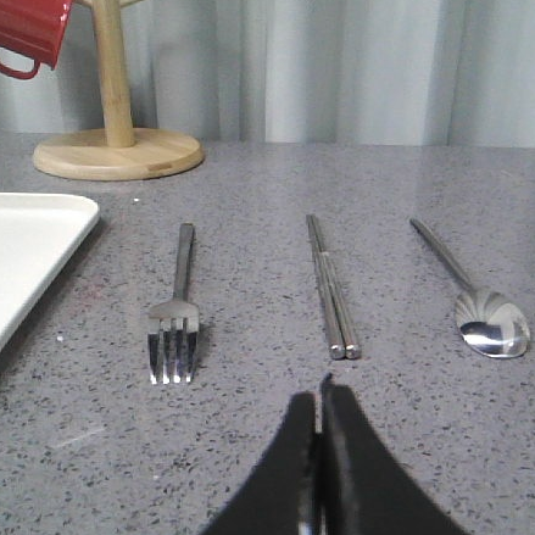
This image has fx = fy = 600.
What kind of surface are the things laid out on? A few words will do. A speckled grey countertop
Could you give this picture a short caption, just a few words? Fork, chopsticks and spoon on a counter
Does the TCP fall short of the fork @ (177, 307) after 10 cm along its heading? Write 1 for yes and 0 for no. 1
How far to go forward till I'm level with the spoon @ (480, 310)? 19.2 cm
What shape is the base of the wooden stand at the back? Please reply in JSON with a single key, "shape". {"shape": "round"}
